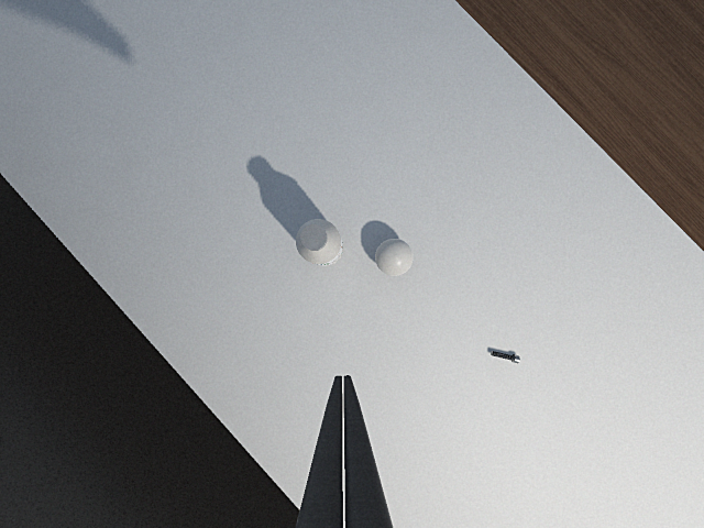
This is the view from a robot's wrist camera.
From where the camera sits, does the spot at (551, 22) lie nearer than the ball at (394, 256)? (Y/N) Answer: N
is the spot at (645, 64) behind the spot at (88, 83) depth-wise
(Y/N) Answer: Y
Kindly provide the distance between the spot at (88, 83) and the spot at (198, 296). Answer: ~40.1cm
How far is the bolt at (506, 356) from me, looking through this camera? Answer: ~47.9cm
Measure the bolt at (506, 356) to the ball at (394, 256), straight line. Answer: ~23.9cm
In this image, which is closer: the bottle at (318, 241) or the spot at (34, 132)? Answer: the bottle at (318, 241)
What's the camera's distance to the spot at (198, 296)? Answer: ~50.0cm
